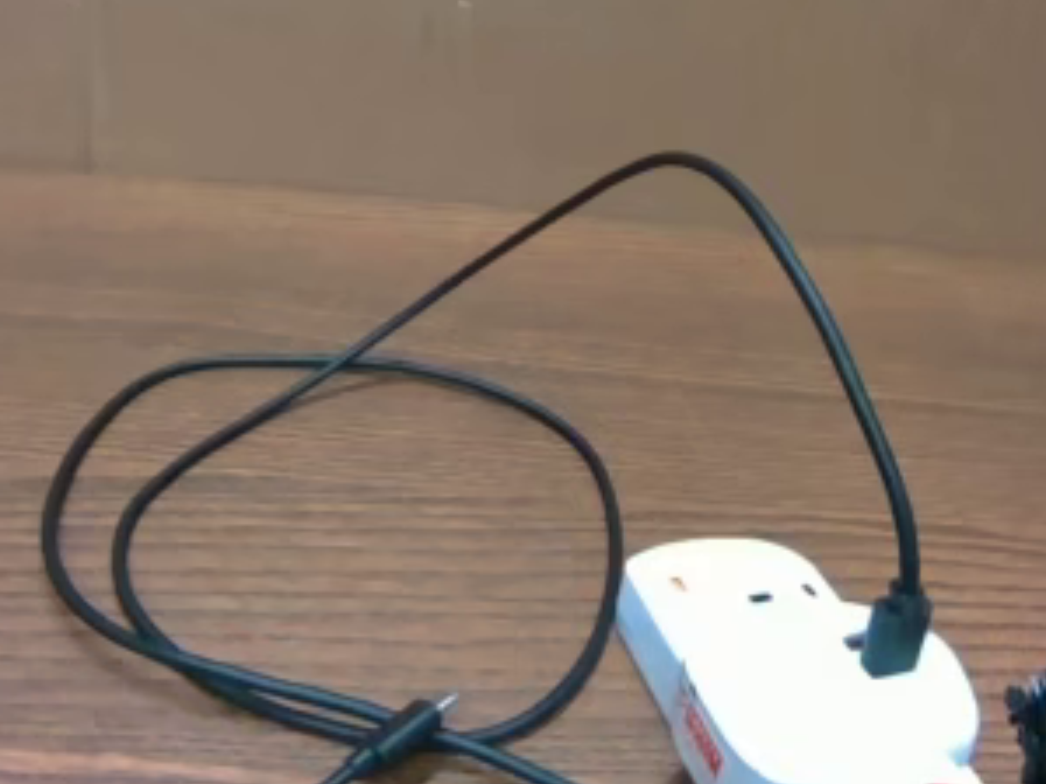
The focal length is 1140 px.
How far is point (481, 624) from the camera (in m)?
0.348
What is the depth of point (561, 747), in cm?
30.9
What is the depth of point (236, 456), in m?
0.408
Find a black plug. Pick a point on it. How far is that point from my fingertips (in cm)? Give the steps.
Where the fingertips would meet: pixel (502, 656), depth ≈ 9.5 cm
Black plug: pixel (907, 610), depth ≈ 26.6 cm
Forward = object depth − fingertip depth = 26.6 − 9.5 = 17.1 cm
Right of the fingertips ≈ 9.5 cm
Down from the fingertips ≈ 5.2 cm
Distance = √(forward² + right² + down²) = √(17.1² + 9.5² + 5.2²) = 20.2 cm
